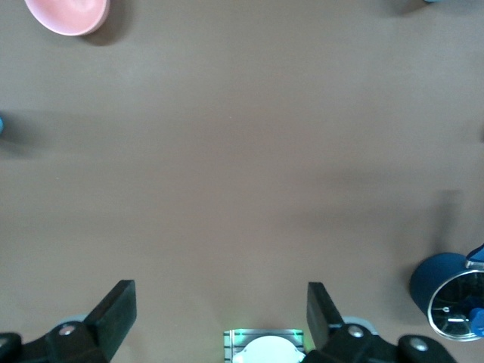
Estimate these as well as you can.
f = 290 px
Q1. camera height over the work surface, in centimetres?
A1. 59.1

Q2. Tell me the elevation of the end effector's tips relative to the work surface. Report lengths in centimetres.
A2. 45.0

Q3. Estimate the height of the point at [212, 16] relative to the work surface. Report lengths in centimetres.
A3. 0.0

